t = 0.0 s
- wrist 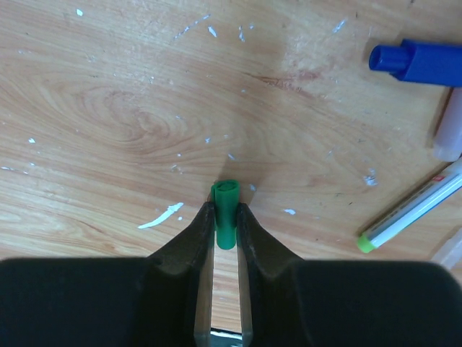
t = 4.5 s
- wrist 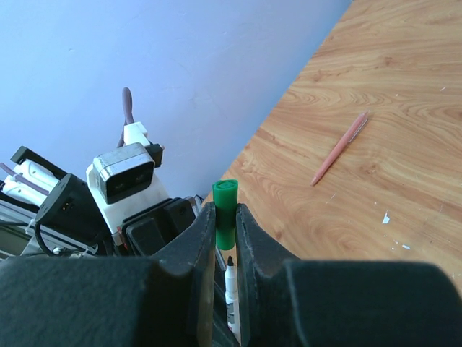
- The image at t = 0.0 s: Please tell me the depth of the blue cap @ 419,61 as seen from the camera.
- 95 mm
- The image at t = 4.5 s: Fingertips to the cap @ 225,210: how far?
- 14 mm
